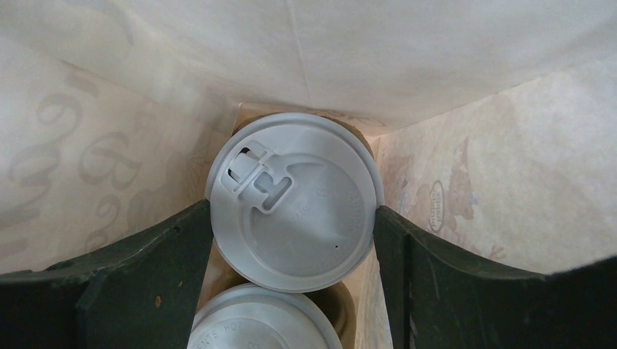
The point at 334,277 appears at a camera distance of 14.2 cm.
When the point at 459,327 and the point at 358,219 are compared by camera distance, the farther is the point at 358,219.
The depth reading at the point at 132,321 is 8.1 cm.
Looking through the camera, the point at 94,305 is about 6.6 cm away.
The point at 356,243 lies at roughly 14.3 cm from the camera.
